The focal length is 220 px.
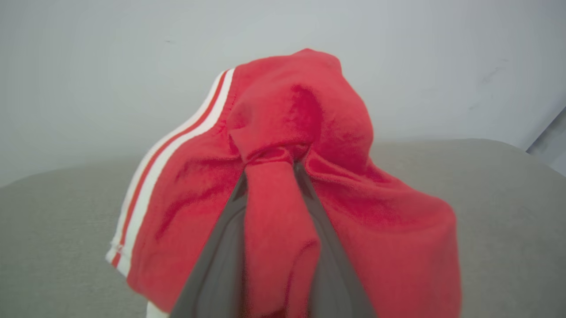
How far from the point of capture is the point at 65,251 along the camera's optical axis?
228 millimetres

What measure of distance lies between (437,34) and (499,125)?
445 mm

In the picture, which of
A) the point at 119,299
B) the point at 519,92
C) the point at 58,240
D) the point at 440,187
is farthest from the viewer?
the point at 519,92

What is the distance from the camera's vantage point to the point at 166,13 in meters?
0.38

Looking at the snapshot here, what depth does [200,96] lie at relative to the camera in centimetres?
47.2

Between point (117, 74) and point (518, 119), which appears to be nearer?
point (117, 74)

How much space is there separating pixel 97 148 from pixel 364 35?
0.66 metres

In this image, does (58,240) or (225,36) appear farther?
(225,36)

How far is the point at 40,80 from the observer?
0.40m

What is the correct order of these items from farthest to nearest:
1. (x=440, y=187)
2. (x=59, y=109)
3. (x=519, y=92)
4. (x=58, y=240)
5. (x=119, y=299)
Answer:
1. (x=519, y=92)
2. (x=59, y=109)
3. (x=440, y=187)
4. (x=58, y=240)
5. (x=119, y=299)

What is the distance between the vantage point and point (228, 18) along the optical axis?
399 mm

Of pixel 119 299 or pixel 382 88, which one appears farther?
pixel 382 88

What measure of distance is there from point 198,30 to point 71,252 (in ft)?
1.28

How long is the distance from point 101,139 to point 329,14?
0.57 meters

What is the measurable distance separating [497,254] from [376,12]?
0.46 metres

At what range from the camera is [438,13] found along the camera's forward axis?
17.72 inches

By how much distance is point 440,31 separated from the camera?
1.555 feet

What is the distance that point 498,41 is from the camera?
0.51m

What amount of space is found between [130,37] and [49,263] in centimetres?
37.5

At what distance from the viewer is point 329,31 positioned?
439mm

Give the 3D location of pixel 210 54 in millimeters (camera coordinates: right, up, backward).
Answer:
(-141, 193, -429)

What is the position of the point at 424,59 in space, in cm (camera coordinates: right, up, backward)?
(34.1, 21.9, -50.6)

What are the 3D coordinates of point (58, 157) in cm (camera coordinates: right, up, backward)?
(-53.8, -1.3, -50.2)
